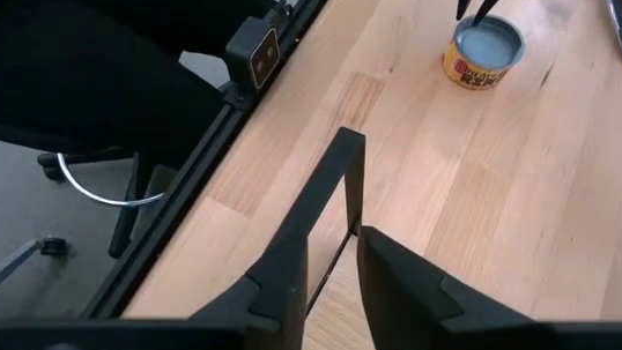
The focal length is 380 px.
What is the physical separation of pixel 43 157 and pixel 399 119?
1.206 metres

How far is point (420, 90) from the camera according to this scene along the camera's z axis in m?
0.370

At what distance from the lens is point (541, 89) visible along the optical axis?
375 millimetres

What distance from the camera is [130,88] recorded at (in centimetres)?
54.0

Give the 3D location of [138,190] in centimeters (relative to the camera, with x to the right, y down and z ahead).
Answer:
(-52.3, 4.6, 111.6)

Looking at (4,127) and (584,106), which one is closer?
(584,106)

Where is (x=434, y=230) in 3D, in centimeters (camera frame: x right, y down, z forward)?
(10.4, 4.7, 31.9)

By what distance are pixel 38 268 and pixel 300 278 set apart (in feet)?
4.151

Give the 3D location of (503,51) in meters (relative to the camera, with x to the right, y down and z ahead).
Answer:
(0.177, -0.114, 0.353)

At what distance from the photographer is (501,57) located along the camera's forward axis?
0.351 metres

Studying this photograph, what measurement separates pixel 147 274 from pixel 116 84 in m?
0.345

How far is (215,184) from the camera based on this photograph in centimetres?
32.9

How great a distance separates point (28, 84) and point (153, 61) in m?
0.169

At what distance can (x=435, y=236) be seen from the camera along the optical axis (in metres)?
0.317

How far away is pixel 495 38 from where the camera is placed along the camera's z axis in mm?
358

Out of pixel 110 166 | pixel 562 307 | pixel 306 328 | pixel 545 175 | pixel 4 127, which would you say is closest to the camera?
pixel 306 328

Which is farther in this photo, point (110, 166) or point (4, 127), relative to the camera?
point (110, 166)

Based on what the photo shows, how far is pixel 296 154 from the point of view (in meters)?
0.341

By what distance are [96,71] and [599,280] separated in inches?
24.59

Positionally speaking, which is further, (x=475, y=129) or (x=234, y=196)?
(x=475, y=129)

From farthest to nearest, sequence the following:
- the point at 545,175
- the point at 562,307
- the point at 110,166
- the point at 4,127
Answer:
the point at 110,166, the point at 4,127, the point at 545,175, the point at 562,307

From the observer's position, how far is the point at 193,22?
63.1 cm

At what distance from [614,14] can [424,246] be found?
1.059ft
